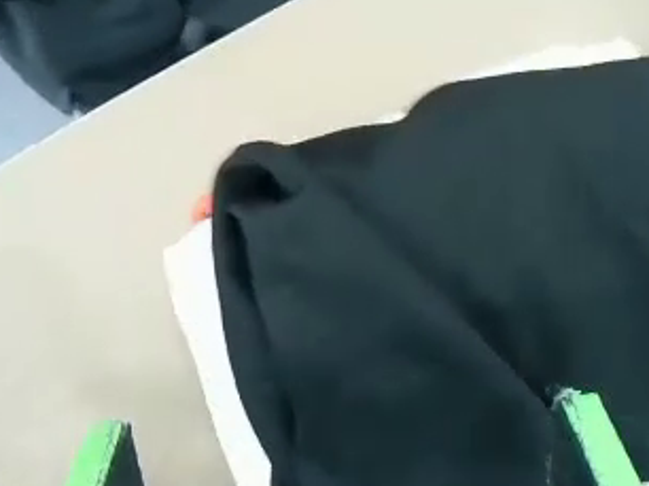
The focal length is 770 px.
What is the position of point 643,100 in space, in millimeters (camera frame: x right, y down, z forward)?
(91, -39, 203)

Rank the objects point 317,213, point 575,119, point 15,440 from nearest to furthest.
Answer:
point 317,213, point 575,119, point 15,440

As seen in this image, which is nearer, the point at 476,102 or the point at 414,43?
the point at 476,102

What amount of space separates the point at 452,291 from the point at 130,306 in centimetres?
23.5

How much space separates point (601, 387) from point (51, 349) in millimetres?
279

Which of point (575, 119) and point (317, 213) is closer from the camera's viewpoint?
point (317, 213)

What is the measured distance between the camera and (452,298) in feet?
0.598

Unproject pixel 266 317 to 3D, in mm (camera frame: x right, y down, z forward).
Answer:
(-14, 18, 180)

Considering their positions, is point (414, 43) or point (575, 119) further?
point (414, 43)

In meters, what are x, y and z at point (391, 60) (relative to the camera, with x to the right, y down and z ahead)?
(0.037, -0.100, 0.411)

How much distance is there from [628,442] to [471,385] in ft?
0.181

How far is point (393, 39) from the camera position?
41.4 centimetres

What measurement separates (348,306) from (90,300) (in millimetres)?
238

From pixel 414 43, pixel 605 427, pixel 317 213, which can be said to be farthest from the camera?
pixel 414 43

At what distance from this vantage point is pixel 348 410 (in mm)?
179

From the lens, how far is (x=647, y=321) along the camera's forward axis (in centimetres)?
19.2

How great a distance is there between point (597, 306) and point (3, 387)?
301 millimetres

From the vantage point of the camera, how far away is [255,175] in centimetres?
18.2

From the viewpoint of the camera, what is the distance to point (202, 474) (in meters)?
0.358

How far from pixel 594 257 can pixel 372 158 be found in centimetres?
6.3

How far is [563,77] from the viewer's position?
20.4 centimetres

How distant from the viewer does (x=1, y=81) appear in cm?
137.2

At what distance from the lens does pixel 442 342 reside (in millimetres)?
177
